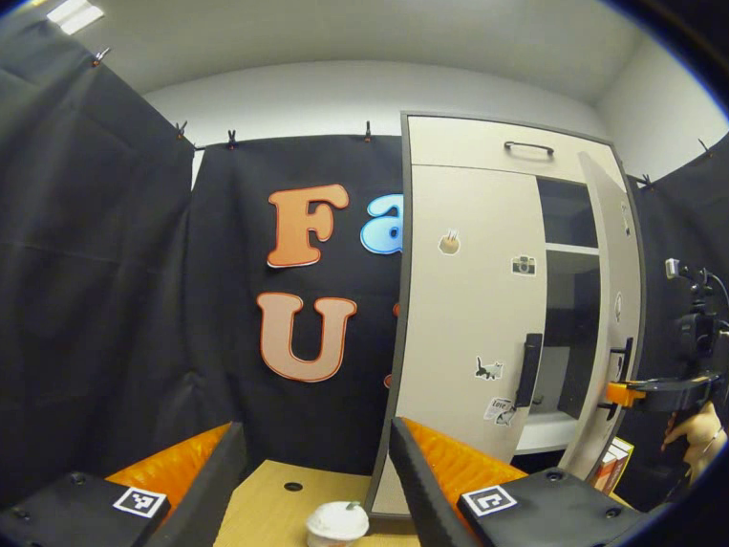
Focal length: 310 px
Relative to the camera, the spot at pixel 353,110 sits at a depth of 169.0 centimeters.
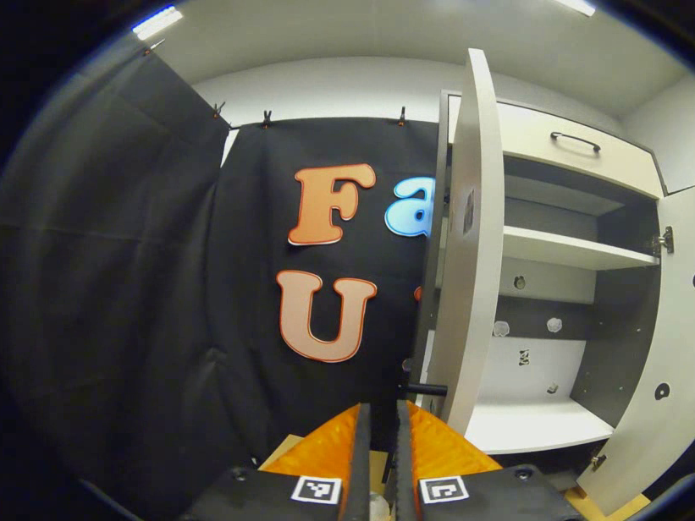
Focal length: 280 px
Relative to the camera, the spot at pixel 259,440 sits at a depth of 38.6 centimeters.
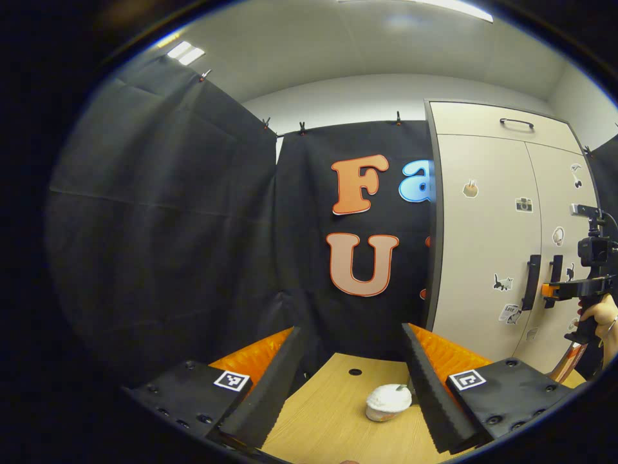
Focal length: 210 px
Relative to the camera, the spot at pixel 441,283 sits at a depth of 36.9 centimeters.
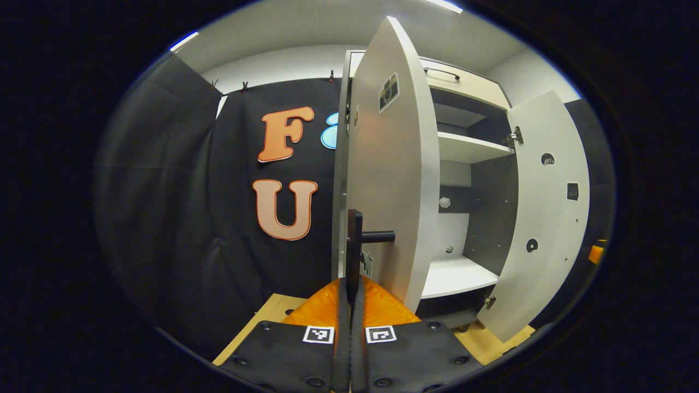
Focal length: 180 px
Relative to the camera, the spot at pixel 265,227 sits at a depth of 36.2 centimeters.
